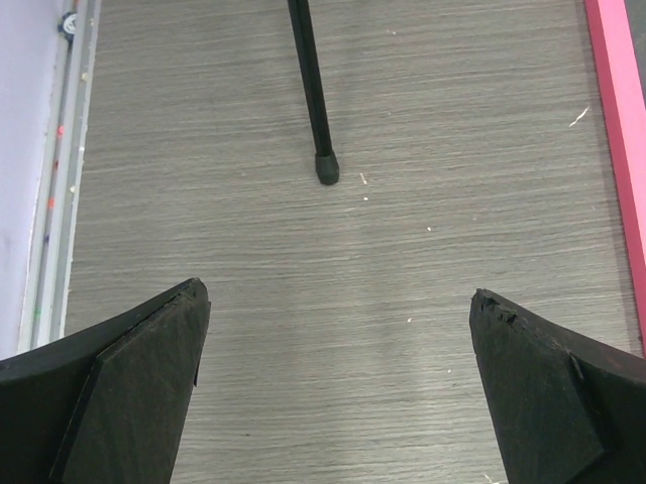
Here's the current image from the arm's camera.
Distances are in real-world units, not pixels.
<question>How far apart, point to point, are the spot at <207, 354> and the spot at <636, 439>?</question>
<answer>31cm</answer>
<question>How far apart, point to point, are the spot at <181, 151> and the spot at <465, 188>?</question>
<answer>24cm</answer>
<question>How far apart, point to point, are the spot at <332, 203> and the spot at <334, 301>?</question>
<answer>8cm</answer>
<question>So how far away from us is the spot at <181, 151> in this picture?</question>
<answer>38cm</answer>
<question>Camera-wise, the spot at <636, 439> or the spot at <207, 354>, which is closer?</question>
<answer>the spot at <636, 439></answer>
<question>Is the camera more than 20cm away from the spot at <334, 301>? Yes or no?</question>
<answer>yes</answer>
